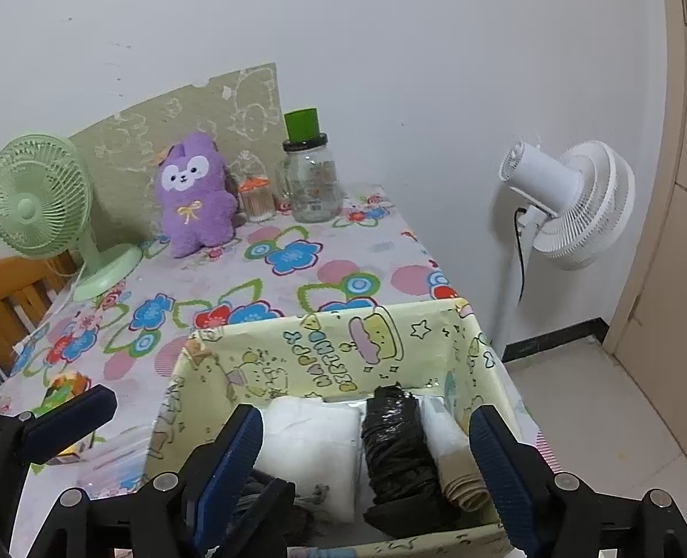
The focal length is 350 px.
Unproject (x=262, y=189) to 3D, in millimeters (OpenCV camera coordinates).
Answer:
(-143, -160, 599)

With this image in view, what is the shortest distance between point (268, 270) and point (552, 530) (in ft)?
1.49

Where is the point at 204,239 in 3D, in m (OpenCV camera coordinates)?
(-0.232, -0.070, 0.559)

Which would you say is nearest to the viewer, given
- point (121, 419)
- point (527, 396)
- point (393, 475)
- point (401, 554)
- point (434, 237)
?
point (401, 554)

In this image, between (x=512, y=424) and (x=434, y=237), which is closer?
(x=512, y=424)

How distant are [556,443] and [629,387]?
414 mm

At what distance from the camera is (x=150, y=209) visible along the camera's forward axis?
0.65 meters

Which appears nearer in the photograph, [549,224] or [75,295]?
[75,295]

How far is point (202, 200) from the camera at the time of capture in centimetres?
54.5

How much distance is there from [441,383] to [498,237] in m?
0.68

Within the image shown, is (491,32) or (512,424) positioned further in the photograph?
(491,32)

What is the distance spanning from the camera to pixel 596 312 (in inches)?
42.21

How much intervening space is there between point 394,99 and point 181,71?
0.41 m

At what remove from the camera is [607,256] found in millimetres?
917

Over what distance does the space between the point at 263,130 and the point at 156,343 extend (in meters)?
0.43

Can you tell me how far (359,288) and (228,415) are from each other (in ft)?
0.72

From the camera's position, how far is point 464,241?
0.82 metres

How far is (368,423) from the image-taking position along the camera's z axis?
21.7 cm

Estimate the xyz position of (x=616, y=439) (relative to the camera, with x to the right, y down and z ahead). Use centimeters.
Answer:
(88.8, 49.5, 80.0)

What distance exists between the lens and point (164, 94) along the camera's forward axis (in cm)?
53.6

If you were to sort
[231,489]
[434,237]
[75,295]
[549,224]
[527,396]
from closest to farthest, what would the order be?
[231,489] → [75,295] → [549,224] → [434,237] → [527,396]

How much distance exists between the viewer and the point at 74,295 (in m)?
0.53

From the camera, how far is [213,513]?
0.212ft
